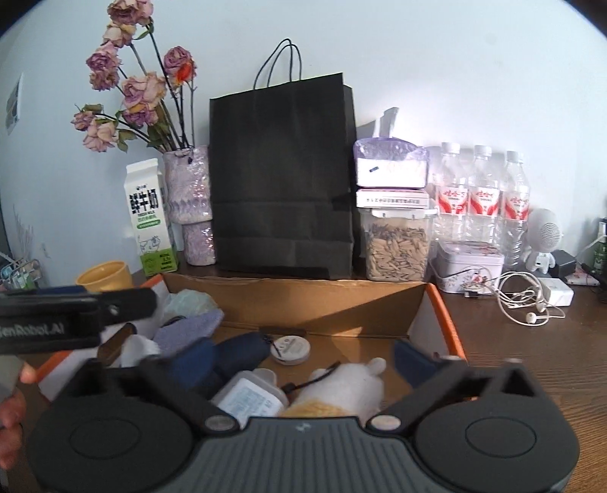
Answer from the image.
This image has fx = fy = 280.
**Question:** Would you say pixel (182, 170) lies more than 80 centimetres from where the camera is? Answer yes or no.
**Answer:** No

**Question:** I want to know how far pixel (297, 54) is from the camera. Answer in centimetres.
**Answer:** It's roughly 42.0 centimetres from the lens.

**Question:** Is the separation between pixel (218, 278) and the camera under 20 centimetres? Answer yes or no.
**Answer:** No

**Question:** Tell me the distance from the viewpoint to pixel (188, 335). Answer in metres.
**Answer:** Close to 0.214 metres.

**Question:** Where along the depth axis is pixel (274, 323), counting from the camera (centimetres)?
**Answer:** Pixel (274, 323) sits about 32.9 centimetres away.

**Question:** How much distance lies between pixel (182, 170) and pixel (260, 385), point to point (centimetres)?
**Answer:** Looks like 44.4 centimetres.

